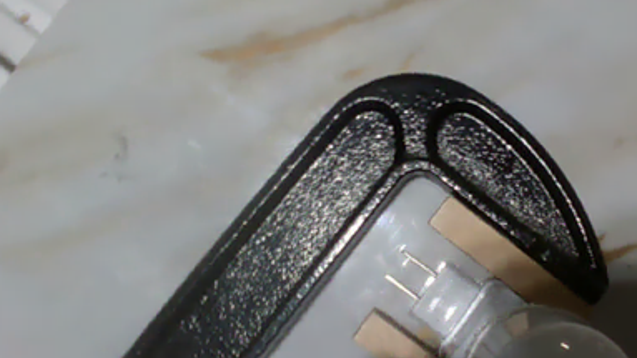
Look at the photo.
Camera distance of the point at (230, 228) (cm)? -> 32.7 centimeters
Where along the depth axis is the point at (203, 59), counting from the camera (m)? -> 0.345 meters
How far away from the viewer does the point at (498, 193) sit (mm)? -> 309 millimeters
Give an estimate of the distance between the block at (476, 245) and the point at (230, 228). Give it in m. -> 0.105 meters
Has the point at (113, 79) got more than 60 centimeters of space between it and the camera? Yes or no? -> no
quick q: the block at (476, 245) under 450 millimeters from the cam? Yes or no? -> yes
